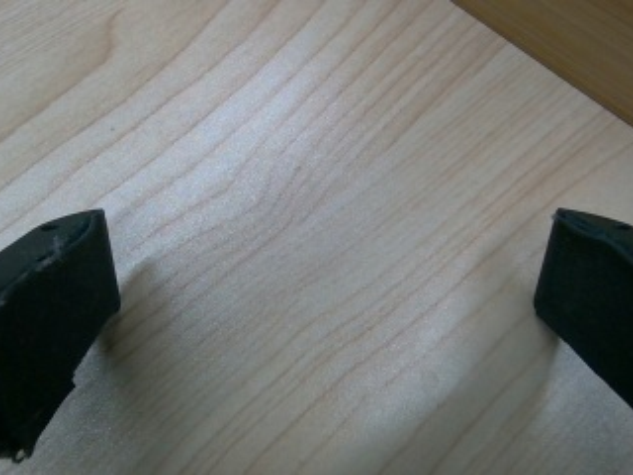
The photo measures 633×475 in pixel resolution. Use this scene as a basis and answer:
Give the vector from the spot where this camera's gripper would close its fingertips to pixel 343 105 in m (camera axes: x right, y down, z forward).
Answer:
(0.002, -0.036, 0.001)

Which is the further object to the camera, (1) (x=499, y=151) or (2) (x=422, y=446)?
(1) (x=499, y=151)

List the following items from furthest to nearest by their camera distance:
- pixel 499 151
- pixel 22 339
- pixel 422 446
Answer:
pixel 499 151 → pixel 422 446 → pixel 22 339

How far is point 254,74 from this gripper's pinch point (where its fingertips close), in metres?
0.05

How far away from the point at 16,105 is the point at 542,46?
0.459 feet

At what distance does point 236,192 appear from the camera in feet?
0.34

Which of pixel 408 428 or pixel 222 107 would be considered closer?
pixel 408 428

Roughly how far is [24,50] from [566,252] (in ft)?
0.46

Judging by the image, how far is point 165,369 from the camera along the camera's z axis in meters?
0.09

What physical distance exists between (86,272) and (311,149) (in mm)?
59

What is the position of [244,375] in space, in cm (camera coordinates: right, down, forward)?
(-1.5, 2.8, 8.8)

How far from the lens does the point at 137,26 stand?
119 millimetres

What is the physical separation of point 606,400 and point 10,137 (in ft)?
0.49

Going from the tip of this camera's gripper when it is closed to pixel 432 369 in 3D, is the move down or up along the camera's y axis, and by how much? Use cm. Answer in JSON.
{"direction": "down", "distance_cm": 2.5}

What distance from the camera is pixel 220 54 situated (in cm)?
11.7

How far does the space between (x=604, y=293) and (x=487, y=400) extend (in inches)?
1.26

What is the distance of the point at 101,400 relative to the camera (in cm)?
8.5

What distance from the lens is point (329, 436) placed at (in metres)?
0.09

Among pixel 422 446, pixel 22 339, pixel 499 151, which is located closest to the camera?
pixel 22 339

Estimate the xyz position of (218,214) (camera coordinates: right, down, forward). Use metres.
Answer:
(-0.023, -0.005, 0.100)

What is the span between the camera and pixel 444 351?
92 mm

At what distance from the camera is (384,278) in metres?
0.10

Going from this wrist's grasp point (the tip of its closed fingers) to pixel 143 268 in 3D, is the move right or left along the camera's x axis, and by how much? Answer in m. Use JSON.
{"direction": "left", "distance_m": 0.043}

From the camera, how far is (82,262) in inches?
2.80

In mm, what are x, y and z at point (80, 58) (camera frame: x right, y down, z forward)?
(-65, -49, 114)

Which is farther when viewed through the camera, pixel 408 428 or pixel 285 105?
pixel 285 105

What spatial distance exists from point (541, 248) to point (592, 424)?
38 mm
